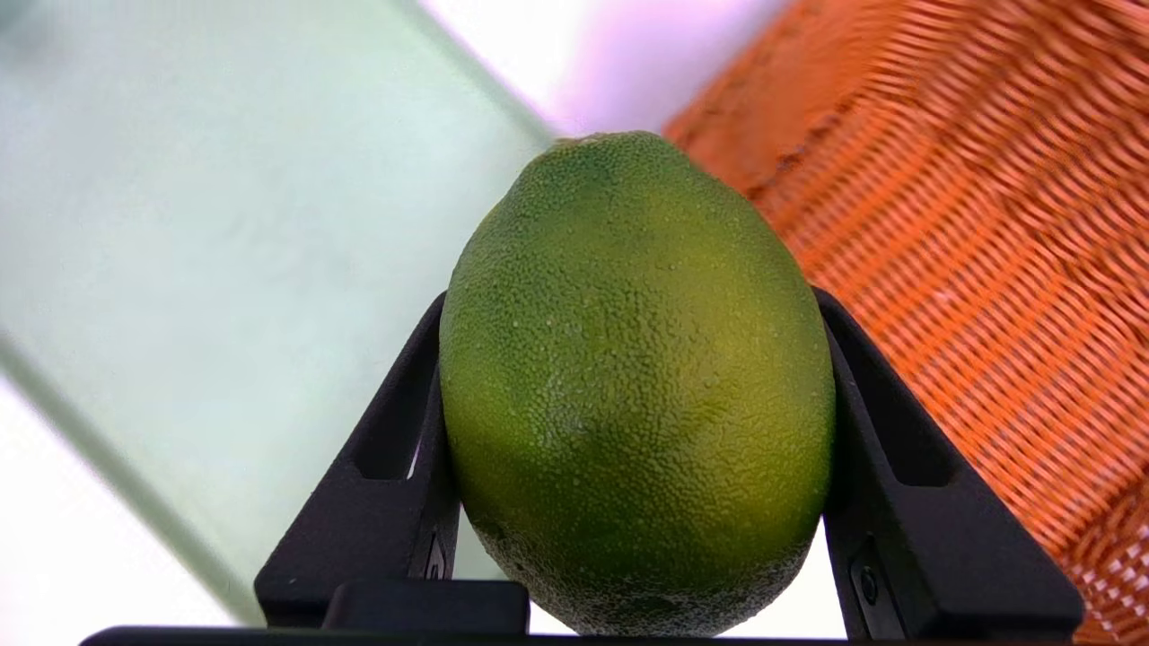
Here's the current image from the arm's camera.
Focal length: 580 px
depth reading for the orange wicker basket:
28 cm
